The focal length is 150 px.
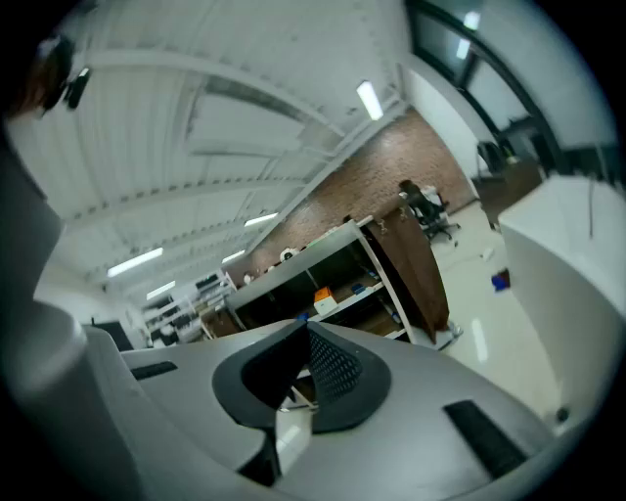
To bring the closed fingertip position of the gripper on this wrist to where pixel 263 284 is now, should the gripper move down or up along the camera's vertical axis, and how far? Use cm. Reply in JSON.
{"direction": "down", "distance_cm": 10.4}

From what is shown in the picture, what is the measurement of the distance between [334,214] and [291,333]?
413.5cm

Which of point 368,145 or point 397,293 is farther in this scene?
point 368,145

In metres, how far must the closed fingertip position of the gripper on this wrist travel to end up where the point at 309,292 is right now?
1.009

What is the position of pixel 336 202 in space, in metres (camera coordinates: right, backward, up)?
(0.725, -3.903, 1.298)

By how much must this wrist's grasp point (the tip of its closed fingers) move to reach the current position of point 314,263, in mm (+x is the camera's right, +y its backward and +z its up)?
(24, -509, -7)

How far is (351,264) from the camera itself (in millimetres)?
1040

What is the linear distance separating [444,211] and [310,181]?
11.211 feet

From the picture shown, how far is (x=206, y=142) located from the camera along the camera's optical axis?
1.176 metres

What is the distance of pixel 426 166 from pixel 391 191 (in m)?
0.989

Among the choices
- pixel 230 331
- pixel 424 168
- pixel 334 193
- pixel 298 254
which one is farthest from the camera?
pixel 334 193

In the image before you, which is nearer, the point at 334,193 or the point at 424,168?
the point at 424,168

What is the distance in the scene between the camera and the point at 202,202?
2374 millimetres

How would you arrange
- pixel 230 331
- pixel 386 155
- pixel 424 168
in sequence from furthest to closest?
1. pixel 386 155
2. pixel 424 168
3. pixel 230 331

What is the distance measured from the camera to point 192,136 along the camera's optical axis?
969mm

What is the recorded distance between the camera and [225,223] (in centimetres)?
373.2

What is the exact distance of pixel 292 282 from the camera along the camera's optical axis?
3.579 ft

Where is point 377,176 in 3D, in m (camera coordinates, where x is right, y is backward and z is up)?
(1.606, -3.179, 1.758)

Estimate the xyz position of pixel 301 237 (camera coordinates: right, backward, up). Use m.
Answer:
(-0.281, -4.732, 0.392)

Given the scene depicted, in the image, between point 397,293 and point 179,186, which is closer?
point 397,293

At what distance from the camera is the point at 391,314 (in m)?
0.785

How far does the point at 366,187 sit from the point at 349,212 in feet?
2.564

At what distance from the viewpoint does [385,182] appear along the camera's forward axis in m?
3.105

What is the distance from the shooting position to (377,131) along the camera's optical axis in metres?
2.790

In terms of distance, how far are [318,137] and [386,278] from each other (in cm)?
303.5

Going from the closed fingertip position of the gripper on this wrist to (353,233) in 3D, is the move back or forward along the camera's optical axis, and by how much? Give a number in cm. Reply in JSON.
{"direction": "forward", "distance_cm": 49.3}

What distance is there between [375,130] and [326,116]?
1.436m
